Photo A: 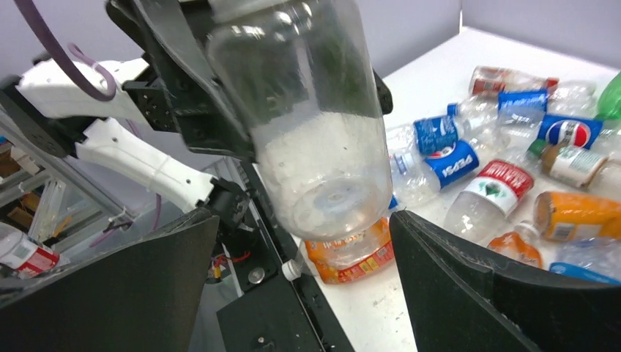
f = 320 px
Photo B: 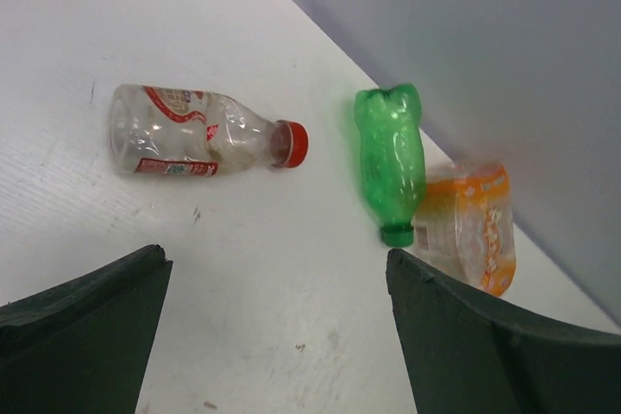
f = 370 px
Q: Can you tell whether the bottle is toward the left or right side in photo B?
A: left
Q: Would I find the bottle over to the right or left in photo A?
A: right
